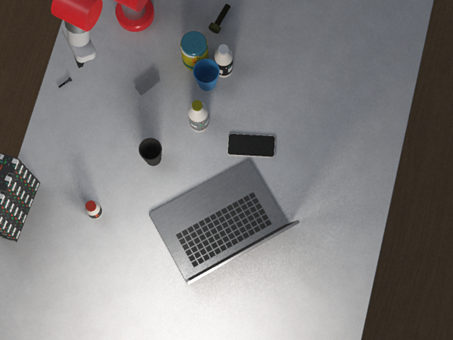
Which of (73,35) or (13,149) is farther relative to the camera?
(13,149)

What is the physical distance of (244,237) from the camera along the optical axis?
2607 millimetres

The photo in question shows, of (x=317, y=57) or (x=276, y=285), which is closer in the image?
(x=276, y=285)

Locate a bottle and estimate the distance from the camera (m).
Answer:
(224, 60), 2.624 m

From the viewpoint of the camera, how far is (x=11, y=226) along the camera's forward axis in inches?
99.43

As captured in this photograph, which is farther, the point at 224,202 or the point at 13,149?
the point at 13,149

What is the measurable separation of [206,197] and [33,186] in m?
0.510

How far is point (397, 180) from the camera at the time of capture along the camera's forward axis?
3513 millimetres

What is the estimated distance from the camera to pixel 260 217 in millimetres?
2623

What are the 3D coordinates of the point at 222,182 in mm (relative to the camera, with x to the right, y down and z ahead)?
(-12, 37, 2650)

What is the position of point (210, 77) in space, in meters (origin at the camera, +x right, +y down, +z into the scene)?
(-0.049, -0.286, 2.743)

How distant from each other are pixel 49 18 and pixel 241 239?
1586 millimetres

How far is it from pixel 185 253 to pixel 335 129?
592 millimetres

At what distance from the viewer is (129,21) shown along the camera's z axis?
2.759 metres

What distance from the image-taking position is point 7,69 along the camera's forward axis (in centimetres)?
364.7

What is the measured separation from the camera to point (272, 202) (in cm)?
263.4

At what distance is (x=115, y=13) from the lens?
109.03 inches

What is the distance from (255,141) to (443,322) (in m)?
1.208
